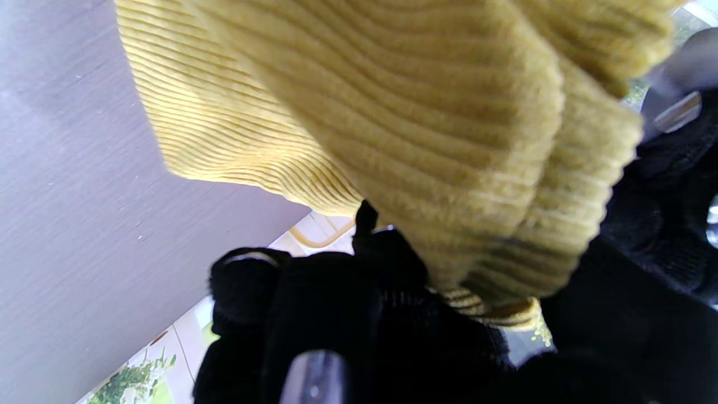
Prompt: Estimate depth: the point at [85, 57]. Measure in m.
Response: 0.170

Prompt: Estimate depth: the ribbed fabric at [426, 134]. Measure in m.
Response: 0.067

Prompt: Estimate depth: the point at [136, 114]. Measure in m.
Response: 0.214

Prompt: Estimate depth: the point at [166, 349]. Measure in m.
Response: 0.494

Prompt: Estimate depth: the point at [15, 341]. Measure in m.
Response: 0.298

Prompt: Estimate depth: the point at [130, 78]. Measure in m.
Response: 0.194

